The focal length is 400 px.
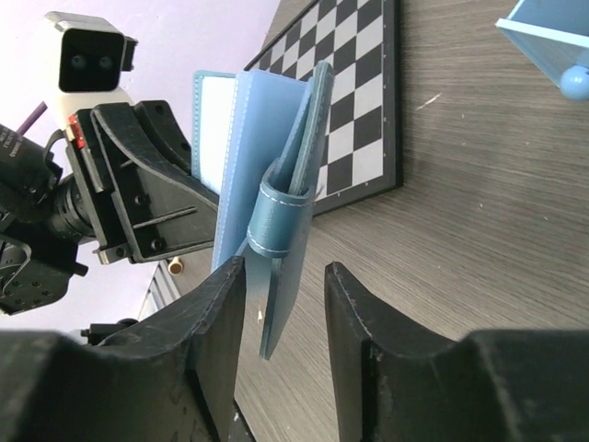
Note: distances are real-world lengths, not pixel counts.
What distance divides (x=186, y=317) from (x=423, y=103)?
32.1cm

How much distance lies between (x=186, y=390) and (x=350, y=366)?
0.035 metres

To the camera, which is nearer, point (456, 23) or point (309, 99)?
point (309, 99)

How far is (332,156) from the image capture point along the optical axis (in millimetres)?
401

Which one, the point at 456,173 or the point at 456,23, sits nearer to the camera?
the point at 456,173

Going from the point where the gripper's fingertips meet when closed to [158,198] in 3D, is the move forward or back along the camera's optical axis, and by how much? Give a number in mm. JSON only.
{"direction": "forward", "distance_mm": 96}

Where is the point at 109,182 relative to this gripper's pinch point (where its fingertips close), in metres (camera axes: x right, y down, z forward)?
(-0.110, -0.041, 0.093)

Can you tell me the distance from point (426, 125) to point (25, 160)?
0.311 m

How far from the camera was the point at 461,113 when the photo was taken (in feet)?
1.032

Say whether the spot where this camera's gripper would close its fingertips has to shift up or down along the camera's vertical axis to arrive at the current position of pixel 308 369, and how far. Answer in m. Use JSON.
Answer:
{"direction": "down", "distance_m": 0.124}

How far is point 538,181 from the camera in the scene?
0.827ft

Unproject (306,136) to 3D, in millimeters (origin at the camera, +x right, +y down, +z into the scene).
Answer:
(4, -27, 128)

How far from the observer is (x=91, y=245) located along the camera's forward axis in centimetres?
73.8

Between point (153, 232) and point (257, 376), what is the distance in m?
0.256

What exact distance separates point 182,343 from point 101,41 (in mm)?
241

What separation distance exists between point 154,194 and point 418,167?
0.213 metres

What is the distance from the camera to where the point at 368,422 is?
0.067 meters

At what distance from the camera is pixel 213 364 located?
0.289ft

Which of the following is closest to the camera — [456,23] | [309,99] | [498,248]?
[309,99]

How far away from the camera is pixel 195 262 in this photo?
2.195 feet

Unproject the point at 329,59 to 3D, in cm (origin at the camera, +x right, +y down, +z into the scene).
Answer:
(4.1, -18.5, 45.6)

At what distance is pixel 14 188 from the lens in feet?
0.902

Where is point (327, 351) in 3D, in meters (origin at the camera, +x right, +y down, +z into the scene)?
(0.030, 0.120, 0.365)

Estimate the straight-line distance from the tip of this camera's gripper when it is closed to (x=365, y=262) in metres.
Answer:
0.217

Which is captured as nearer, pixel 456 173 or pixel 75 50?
pixel 75 50

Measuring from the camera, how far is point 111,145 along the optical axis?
0.241 m

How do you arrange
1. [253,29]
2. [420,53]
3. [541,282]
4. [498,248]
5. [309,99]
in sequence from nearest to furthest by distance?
[309,99], [541,282], [498,248], [420,53], [253,29]
